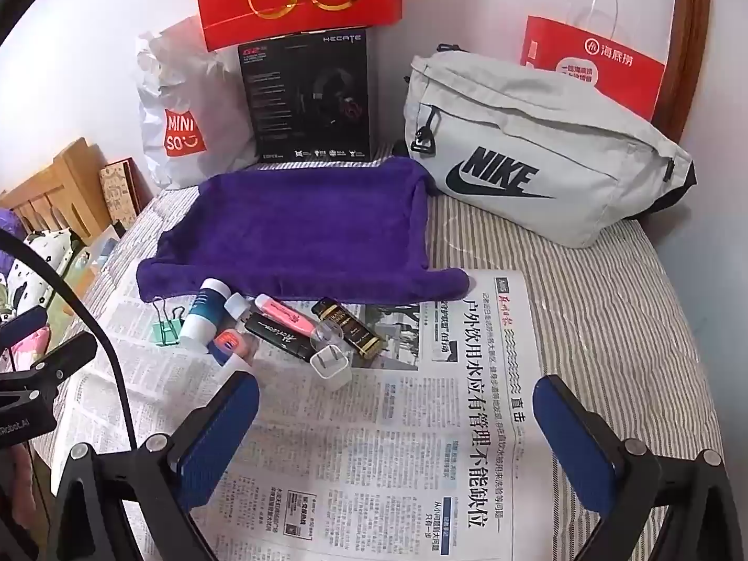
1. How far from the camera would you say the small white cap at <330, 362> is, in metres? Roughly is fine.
roughly 0.26 m
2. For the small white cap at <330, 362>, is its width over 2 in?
no
